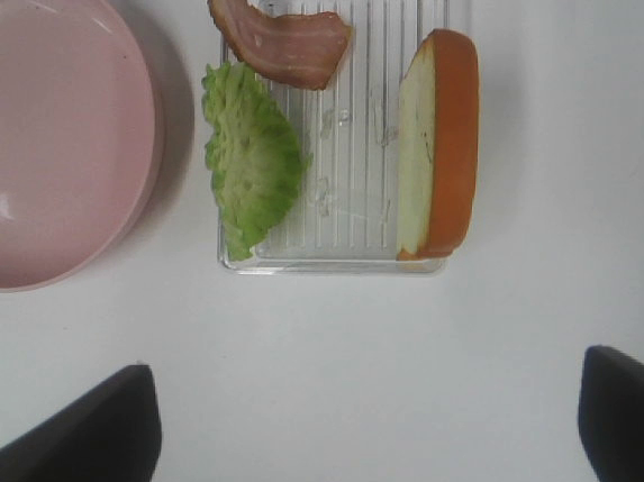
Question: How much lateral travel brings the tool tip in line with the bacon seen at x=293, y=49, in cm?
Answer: left by 3.7 centimetres

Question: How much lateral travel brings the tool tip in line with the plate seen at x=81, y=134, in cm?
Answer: left by 17.8 centimetres

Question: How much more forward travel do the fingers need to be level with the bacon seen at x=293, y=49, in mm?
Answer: about 287 millimetres

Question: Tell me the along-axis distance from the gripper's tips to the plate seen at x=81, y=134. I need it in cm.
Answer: about 28.0 centimetres

